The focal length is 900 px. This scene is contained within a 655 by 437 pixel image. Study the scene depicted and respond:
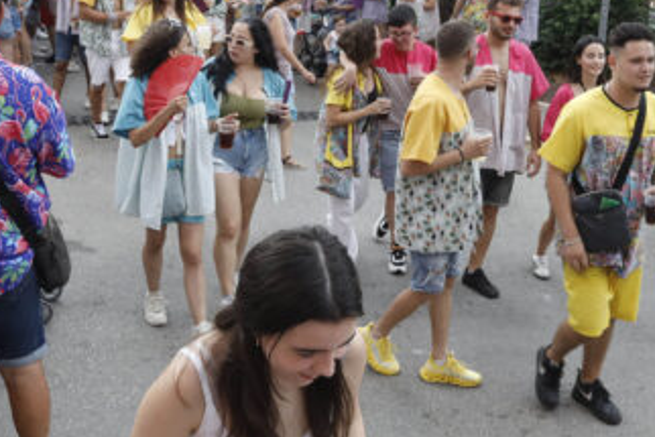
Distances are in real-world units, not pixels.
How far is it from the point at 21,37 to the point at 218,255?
543 cm

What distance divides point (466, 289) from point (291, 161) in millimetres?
2811

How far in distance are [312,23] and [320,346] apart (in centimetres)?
1116

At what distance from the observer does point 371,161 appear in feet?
19.4

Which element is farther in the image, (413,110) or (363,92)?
(363,92)

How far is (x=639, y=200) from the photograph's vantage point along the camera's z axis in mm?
3937

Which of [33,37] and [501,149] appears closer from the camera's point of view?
[501,149]

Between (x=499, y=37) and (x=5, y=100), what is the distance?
10.8ft

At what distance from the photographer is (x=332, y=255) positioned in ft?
5.84

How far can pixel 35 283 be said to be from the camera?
329 centimetres

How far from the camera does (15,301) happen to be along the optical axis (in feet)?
10.5

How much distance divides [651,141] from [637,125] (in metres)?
0.11

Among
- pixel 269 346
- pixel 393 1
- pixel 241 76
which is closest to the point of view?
pixel 269 346

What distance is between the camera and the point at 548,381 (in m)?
4.34

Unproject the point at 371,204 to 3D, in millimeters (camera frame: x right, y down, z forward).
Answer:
(368, -121, 7412)

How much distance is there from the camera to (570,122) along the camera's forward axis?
3902mm

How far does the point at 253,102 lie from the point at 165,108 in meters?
0.63

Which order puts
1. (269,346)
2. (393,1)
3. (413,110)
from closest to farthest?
(269,346) < (413,110) < (393,1)

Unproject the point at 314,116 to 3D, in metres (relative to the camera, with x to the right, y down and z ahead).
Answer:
(-0.14, -1.17, 10.32)

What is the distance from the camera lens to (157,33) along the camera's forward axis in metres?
4.52

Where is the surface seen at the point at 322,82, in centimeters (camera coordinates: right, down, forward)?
(-6, -187, 1227)

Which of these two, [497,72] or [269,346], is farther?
[497,72]

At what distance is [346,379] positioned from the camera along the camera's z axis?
2.00 m
